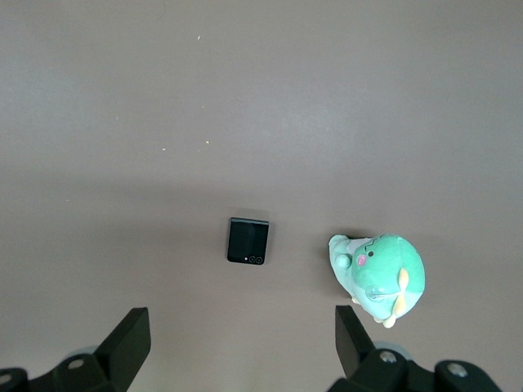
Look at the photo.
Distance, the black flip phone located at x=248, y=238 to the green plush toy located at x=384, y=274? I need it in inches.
10 in
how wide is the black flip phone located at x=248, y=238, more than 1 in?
yes
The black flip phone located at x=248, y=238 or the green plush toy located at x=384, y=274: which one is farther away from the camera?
the black flip phone
